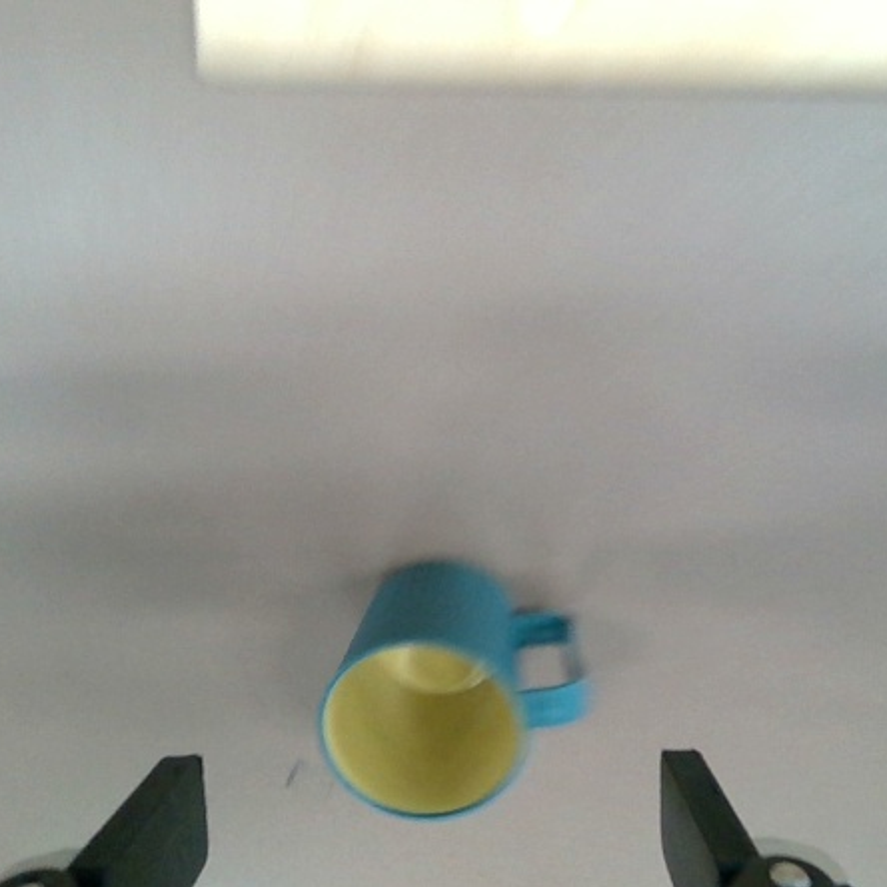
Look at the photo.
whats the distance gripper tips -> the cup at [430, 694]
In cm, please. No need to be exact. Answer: Approximately 22cm.
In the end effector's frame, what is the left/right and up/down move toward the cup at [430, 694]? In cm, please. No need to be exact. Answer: Left by 1cm; down by 7cm.
